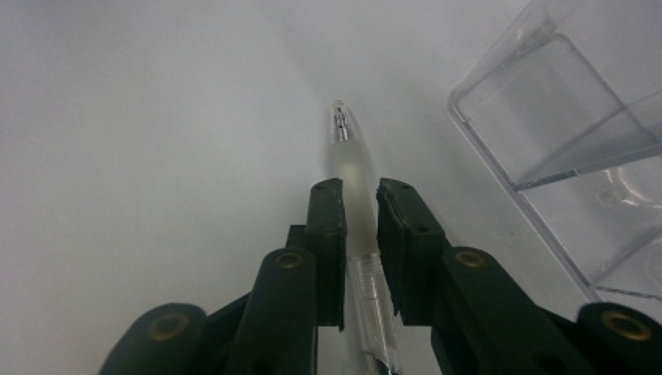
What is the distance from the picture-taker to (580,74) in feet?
0.43

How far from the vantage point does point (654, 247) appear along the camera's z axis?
12.2cm

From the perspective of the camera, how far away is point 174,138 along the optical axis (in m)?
0.12

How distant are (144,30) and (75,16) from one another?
0.091 feet

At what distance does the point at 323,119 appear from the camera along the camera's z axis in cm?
12.7

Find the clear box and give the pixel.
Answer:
(570, 133)

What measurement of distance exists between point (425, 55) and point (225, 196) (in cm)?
9.3

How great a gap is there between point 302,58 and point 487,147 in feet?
0.26

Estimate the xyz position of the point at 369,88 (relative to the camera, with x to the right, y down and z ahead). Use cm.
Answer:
(1.5, -3.8, 12.9)

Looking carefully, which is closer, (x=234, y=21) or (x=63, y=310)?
(x=63, y=310)

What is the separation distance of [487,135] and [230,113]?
0.317 feet

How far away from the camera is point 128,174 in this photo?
121 mm

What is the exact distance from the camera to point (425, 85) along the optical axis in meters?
0.13

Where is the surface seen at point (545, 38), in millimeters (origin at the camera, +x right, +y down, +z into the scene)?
(86, -60, 135)

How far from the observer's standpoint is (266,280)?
62 millimetres

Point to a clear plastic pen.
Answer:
(348, 157)

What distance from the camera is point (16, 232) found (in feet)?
0.38
